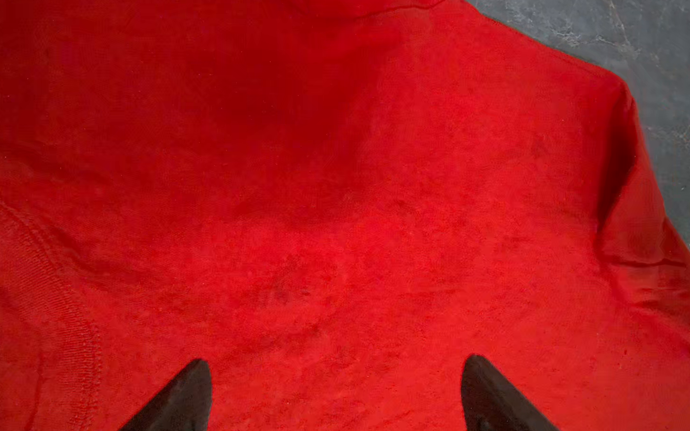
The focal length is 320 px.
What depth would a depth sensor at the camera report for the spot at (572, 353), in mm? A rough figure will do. 246
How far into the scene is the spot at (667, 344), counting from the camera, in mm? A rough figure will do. 284
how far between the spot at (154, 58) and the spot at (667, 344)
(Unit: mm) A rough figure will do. 426
